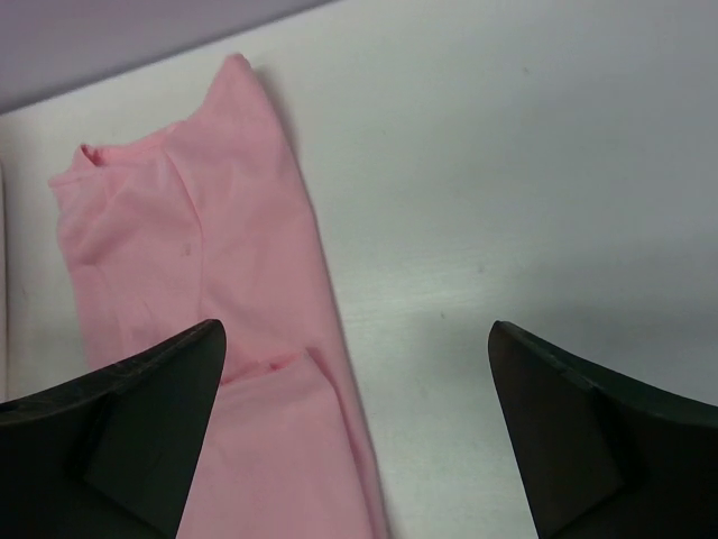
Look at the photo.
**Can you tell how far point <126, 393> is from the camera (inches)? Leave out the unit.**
3.5

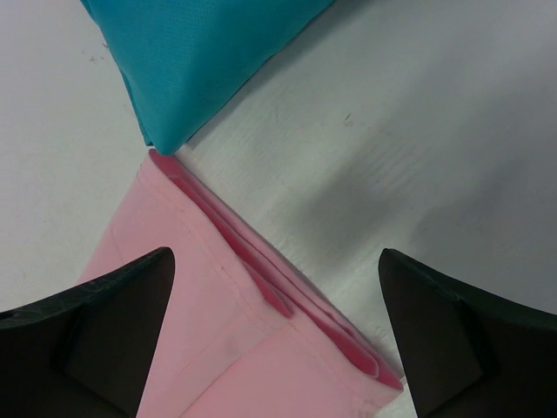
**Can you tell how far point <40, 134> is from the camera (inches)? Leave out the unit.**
11.4

